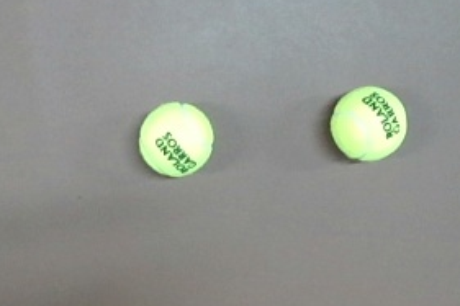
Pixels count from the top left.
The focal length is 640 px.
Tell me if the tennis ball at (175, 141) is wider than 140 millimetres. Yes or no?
no
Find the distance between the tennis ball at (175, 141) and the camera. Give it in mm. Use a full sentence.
The depth at the tennis ball at (175, 141) is 562 millimetres.
